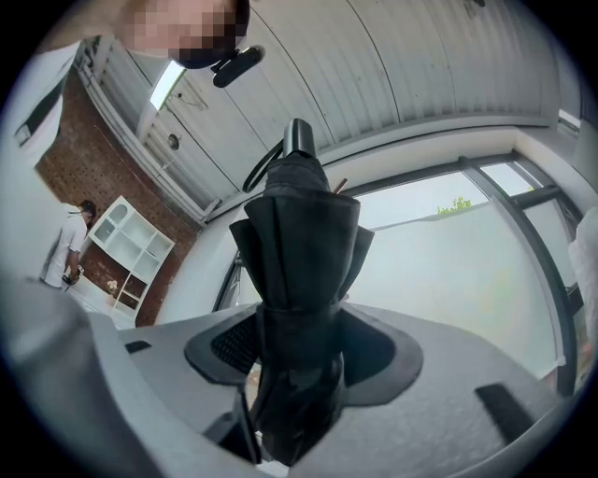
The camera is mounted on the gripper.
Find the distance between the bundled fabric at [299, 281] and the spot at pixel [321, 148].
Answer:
They're about 5.5 feet apart.
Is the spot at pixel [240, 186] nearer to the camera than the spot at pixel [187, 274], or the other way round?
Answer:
The spot at pixel [187, 274] is the nearer one.
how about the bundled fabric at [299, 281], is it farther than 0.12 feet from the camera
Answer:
Yes
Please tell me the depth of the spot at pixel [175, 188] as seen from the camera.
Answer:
I'd estimate 5.5 feet.
